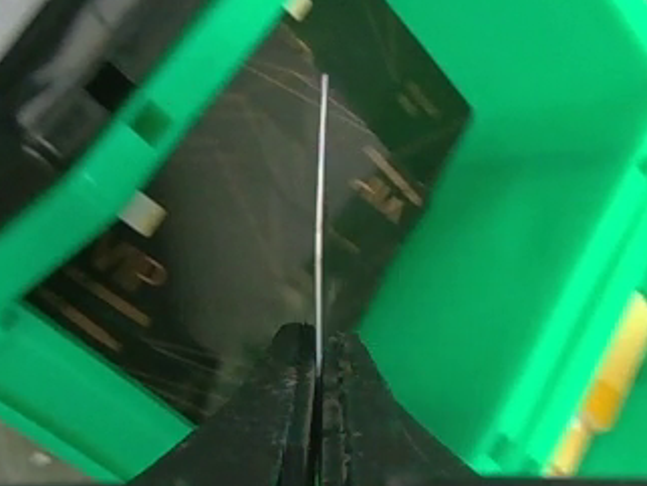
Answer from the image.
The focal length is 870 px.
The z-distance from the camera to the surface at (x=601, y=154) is 239 millimetres.
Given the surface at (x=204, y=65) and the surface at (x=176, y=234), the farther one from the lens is the surface at (x=176, y=234).
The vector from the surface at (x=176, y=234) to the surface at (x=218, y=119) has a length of 33 millimetres.
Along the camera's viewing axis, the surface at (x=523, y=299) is 221 millimetres out.
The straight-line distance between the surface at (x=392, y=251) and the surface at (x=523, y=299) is 57 millimetres.
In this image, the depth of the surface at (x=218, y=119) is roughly 235 millimetres.
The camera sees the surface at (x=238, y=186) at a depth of 239 millimetres.
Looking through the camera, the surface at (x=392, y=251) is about 268 millimetres away.
